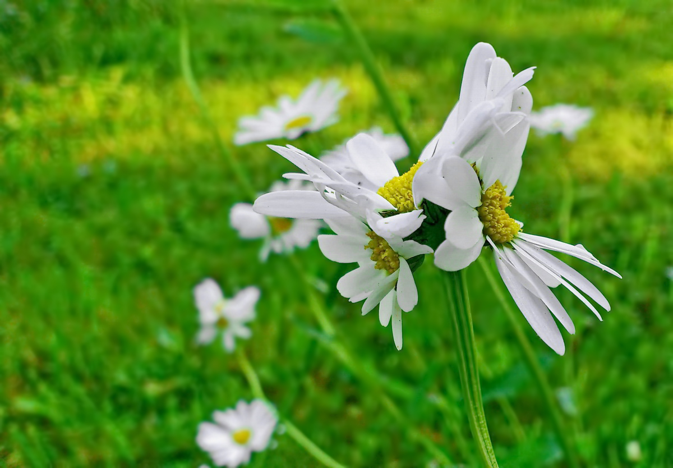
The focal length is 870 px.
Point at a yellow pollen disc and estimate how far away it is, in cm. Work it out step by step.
Location: (497, 215)
Edges: (491, 185), (503, 243)
Span in pixels = √((503 − 491)² + (243 − 185)²) = 59 px
True span ≈ 1.2 cm
Distance from the camera = focal length × true span / span in pixels = 870 × 1.2 / 59 = 17.7 cm
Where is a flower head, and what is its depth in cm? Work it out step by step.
Location: (294, 114)
Edges: (233, 140), (345, 93)
Span in pixels = √((345 − 233)² + (140 − 93)²) = 121 px
True span ≈ 4.8 cm
Distance from the camera = focal length × true span / span in pixels = 870 × 4.8 / 121 = 34.5 cm
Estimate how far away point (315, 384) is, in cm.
37.7
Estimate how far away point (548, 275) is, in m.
0.166
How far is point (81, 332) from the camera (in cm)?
40.6
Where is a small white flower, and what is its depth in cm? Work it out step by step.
Location: (377, 265)
Edges: (354, 218), (401, 347)
Span in pixels = √((401 − 354)² + (347 − 218)²) = 137 px
True span ≈ 2.7 cm
Distance from the camera = focal length × true span / span in pixels = 870 × 2.7 / 137 = 17.1 cm
